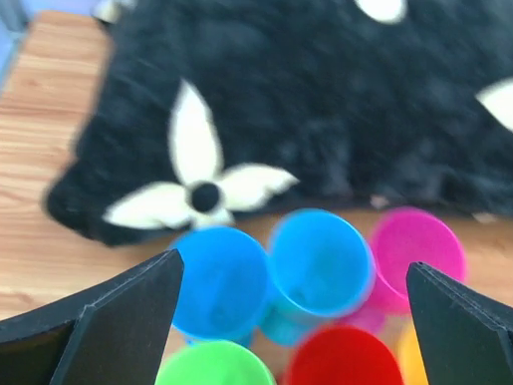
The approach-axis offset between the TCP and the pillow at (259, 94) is 21.1 centimetres.
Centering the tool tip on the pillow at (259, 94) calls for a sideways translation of 3.4 centimetres to the left.
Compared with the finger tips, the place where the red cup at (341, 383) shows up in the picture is lower.
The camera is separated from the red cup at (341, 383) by 33.7 centimetres.
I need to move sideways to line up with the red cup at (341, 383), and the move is 4.0 centimetres to the right.
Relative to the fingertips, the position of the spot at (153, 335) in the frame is lower.
